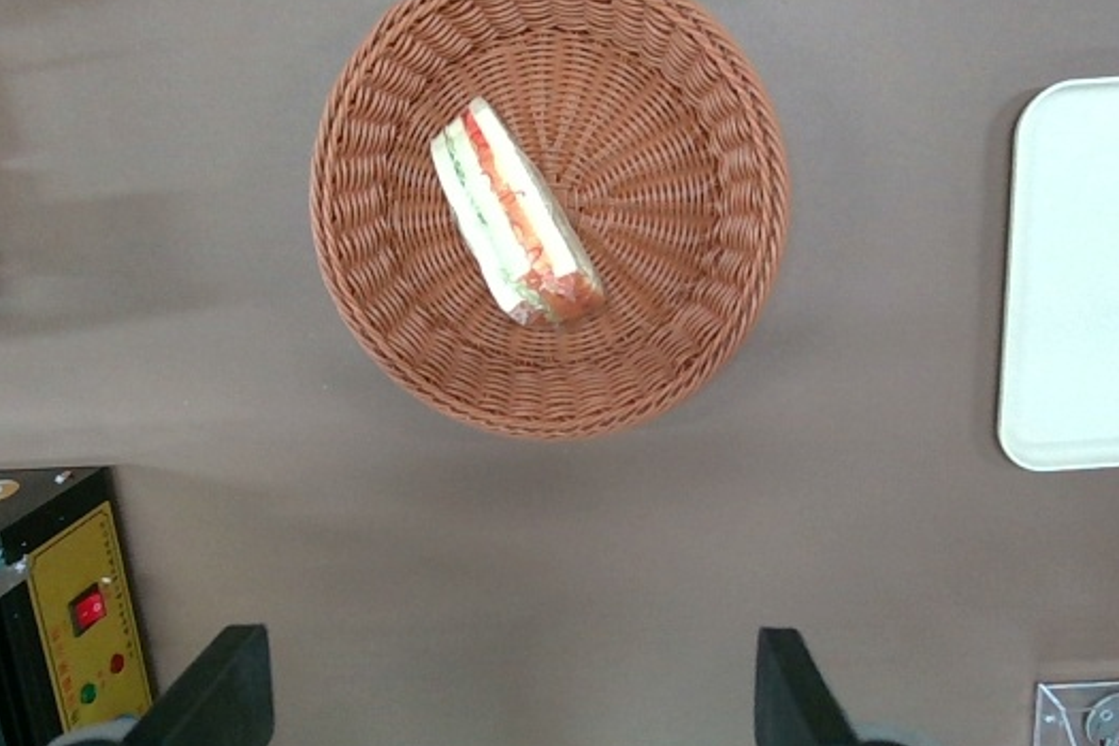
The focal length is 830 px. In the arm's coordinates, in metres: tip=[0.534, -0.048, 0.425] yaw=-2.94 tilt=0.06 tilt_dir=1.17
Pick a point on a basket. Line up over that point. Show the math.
Basket: pixel (625, 92)
Going straight down, the gripper lands at: (580, 322)
Error right in the image ≈ 0.030 m
Error up in the image ≈ 0.149 m
Image right, in the arm's axes = (cos(yaw), sin(yaw)) = (cos(-2.94), sin(-2.94)) = (-0.980, -0.200)
Image up, in the arm's axes = (-sin(yaw), cos(yaw)) = (0.200, -0.980)
Move = error right · image right + error up · image up = 0.030 · (-0.980, -0.200) + 0.149 · (0.200, -0.980) = (0.000, -0.152) m
Target = tip + move = (0.534, -0.048) + (0.000, -0.152) = (0.534, -0.200) m
Distance to move = √(0.000² + (-0.152)²) = 0.152 m
Lined up before moving (within 0.02 m)? 0.152 ≥ 0.02, so no
